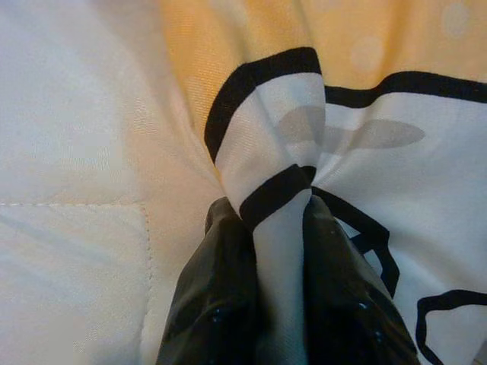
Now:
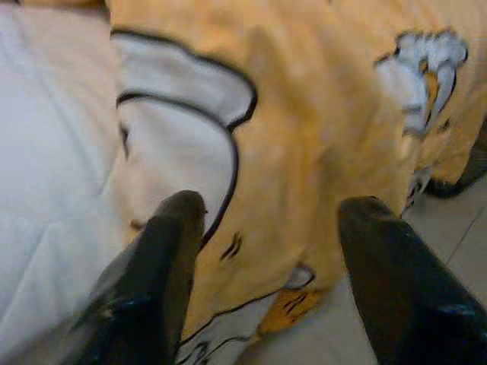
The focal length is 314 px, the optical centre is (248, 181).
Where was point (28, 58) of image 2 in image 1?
out of view
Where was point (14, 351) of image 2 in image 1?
out of view
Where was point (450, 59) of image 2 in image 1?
out of view
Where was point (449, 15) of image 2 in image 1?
out of view
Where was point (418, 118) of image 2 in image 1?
out of view
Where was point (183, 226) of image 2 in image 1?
on the gripper
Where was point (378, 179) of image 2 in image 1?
out of view
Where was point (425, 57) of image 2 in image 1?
out of view
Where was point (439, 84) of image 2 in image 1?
out of view
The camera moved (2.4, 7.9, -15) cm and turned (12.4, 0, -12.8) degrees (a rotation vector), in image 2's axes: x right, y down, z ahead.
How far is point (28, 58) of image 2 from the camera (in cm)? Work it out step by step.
Same point in image 1: out of view, so can't triangulate
Estimated depth ≈ 25.2 cm
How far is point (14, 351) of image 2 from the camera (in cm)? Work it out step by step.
Same point in image 1: out of view, so can't triangulate
Estimated depth ≈ 17.9 cm
